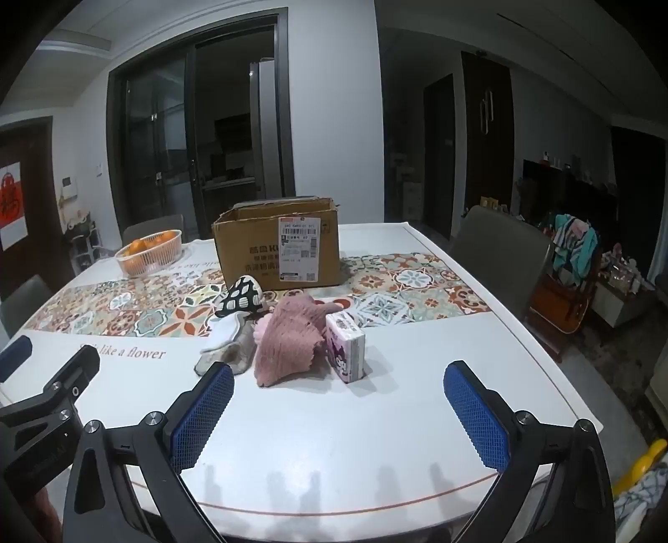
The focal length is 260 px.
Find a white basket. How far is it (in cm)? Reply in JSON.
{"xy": [158, 257], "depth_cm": 62.9}
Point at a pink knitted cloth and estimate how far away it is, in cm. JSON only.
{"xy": [293, 334], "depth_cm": 28.5}
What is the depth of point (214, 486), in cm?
17.0
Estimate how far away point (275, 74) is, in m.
1.225
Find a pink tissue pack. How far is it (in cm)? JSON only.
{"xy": [344, 336], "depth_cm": 26.4}
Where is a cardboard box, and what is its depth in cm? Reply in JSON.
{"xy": [284, 242], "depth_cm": 44.8}
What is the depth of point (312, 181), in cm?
155.6
